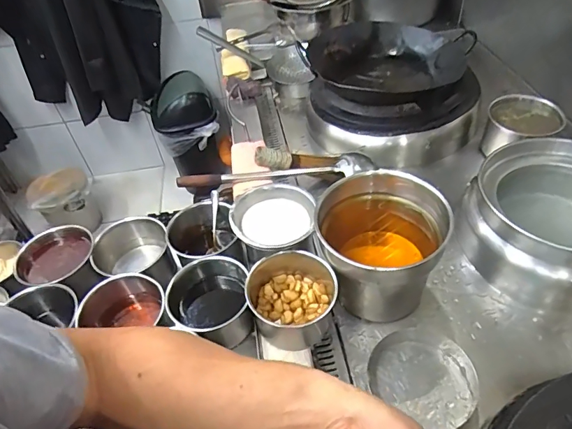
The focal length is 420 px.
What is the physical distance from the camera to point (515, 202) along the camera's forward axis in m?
0.969

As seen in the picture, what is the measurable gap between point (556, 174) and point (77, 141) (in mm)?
2010

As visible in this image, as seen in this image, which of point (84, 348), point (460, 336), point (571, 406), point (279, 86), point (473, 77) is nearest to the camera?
point (84, 348)

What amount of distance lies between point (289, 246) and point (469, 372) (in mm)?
388

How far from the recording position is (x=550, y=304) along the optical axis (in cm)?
86.8

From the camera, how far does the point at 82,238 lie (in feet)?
2.974

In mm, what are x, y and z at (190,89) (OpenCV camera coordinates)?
(-433, -564, 1898)

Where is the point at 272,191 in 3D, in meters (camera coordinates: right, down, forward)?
(-0.030, -0.050, 0.889)

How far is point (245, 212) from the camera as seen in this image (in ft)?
2.855

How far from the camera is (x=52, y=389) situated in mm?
279

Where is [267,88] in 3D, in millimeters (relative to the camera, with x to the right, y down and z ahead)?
(-69, -463, 1543)

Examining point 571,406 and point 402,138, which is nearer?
point 571,406

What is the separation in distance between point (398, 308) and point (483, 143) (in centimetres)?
63.8

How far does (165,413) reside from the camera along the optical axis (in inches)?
14.00

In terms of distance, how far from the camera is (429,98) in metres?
1.127

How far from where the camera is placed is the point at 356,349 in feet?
2.708

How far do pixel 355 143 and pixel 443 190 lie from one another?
0.274 metres

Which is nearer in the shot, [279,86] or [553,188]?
[553,188]

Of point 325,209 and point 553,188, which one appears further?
point 553,188

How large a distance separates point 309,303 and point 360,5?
4.310ft

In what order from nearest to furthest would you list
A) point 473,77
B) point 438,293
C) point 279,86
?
point 438,293
point 473,77
point 279,86

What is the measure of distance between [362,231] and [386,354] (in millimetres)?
245

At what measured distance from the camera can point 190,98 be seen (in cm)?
186.4
